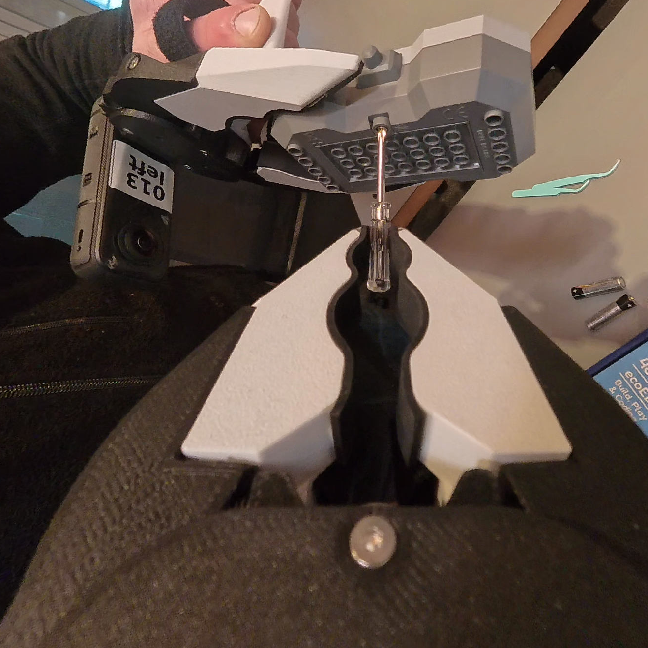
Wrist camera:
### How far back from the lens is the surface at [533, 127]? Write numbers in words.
one hundred twenty-eight millimetres

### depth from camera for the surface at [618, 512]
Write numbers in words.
fifty-five millimetres

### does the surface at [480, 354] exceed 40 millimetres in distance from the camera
yes

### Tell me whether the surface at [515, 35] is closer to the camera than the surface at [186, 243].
yes

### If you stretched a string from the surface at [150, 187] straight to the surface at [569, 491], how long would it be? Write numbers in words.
two hundred fifty millimetres

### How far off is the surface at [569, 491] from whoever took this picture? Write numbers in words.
fifty-eight millimetres

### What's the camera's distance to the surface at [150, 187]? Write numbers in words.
two hundred thirty-eight millimetres

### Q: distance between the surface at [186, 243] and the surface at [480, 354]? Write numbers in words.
one thousand four hundred ninety millimetres

